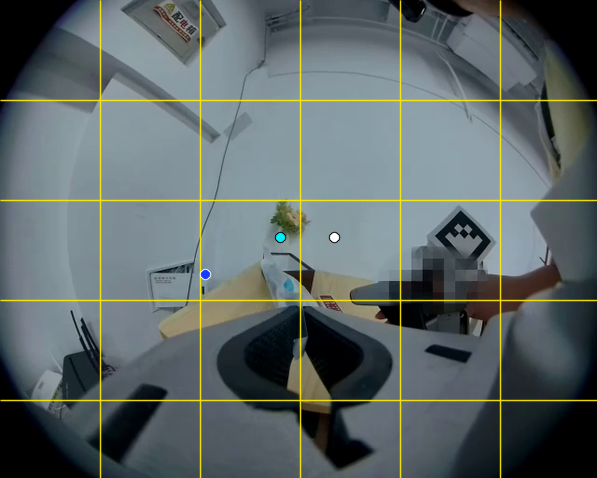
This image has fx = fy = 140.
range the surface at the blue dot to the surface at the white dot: 69 cm
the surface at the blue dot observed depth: 63 cm
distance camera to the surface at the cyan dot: 64 cm
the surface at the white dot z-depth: 70 cm
